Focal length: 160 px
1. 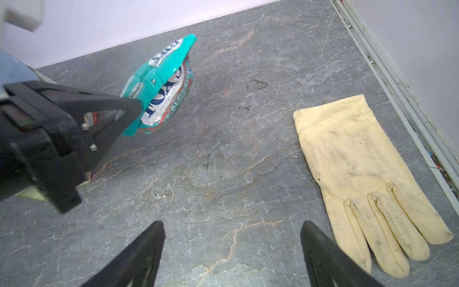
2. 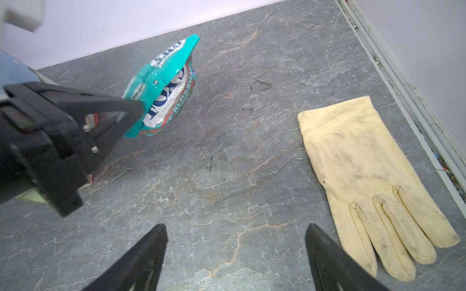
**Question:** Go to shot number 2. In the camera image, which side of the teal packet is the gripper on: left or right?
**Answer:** right

